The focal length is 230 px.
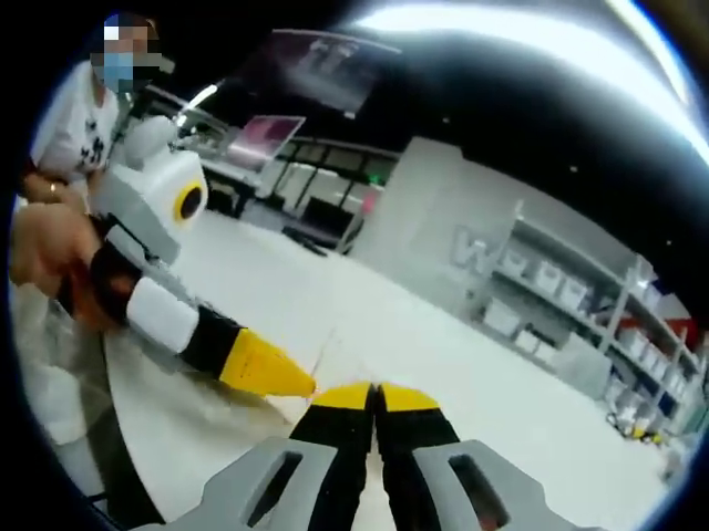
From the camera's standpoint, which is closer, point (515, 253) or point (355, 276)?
point (355, 276)

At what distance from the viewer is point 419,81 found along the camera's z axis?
2071 millimetres

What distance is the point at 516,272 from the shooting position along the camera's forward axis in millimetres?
2017

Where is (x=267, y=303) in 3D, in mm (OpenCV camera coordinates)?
(-123, 34, 264)

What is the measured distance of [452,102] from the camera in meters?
2.155

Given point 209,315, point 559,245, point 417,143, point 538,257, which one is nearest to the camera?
point 209,315

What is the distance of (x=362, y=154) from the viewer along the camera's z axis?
397.0cm

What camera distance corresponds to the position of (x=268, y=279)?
346mm

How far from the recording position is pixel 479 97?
72.20 inches

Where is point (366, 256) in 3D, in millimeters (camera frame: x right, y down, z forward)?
(-46, -263, 3144)

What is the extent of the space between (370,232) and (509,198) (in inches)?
75.90

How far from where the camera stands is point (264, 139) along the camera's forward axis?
2.039 feet

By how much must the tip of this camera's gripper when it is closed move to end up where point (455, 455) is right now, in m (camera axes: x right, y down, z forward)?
(0.013, -0.005, -0.079)

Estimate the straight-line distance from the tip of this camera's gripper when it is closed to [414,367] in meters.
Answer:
0.195

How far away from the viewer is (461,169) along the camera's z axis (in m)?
2.786

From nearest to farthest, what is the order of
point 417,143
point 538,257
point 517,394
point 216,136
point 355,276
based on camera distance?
1. point 517,394
2. point 355,276
3. point 538,257
4. point 417,143
5. point 216,136

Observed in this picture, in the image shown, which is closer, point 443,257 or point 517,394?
point 517,394

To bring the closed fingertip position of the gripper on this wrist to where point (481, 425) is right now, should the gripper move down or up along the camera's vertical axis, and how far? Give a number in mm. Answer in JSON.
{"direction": "down", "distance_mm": 118}

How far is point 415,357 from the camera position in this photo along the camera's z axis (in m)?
0.341

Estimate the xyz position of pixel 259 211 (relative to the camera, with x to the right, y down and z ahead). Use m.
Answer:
(-1.215, -0.709, 2.335)

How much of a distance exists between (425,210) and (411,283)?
967 mm

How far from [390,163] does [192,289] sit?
408.1 cm

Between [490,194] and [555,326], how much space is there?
1.879m

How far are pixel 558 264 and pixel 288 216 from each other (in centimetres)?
313.2

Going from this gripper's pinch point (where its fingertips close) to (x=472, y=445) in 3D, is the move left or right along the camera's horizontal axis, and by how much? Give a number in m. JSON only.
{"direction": "right", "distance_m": 0.019}

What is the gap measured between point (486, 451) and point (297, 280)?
16.21 inches

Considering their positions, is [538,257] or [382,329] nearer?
[382,329]
